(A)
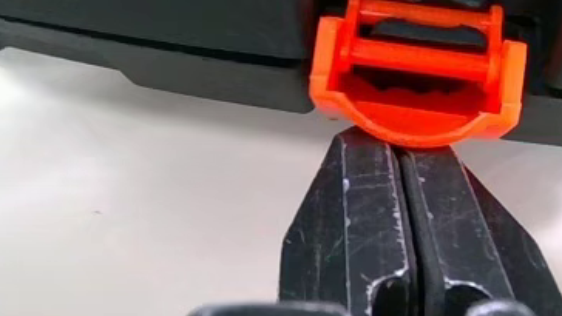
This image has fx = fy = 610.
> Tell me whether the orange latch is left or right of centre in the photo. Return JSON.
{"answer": "right"}
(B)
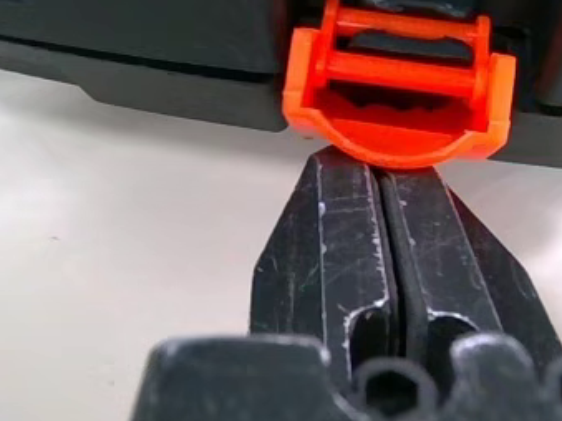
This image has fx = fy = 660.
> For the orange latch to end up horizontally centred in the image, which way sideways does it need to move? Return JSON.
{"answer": "left"}
